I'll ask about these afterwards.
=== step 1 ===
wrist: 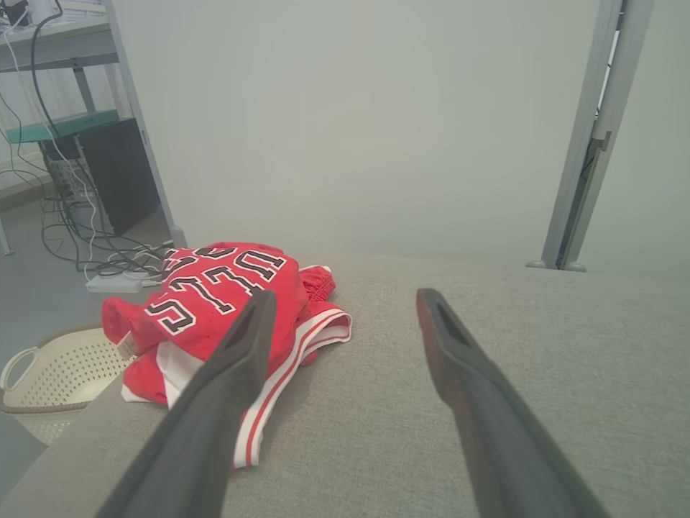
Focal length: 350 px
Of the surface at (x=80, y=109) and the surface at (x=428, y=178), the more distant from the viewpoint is the surface at (x=80, y=109).
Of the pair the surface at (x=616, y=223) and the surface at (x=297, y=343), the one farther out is the surface at (x=616, y=223).
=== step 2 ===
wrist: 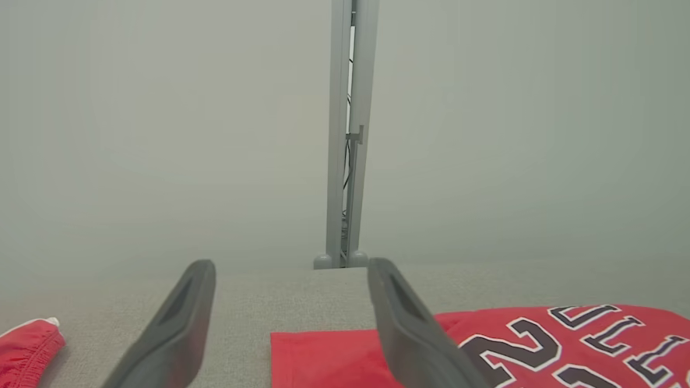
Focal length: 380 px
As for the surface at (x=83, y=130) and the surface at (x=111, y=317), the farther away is the surface at (x=83, y=130).
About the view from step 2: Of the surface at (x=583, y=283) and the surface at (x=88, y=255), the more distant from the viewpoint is the surface at (x=88, y=255).
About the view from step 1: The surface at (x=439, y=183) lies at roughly 28.0 inches from the camera.
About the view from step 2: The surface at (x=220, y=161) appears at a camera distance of 26.3 inches.
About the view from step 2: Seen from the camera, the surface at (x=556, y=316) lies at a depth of 12.3 inches.
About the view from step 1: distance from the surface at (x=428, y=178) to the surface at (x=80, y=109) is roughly 74.2 inches
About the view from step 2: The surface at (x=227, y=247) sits 28.9 inches from the camera.
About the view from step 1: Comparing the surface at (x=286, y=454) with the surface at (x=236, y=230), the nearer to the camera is the surface at (x=286, y=454).
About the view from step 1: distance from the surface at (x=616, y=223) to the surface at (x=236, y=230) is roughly 33.8 inches
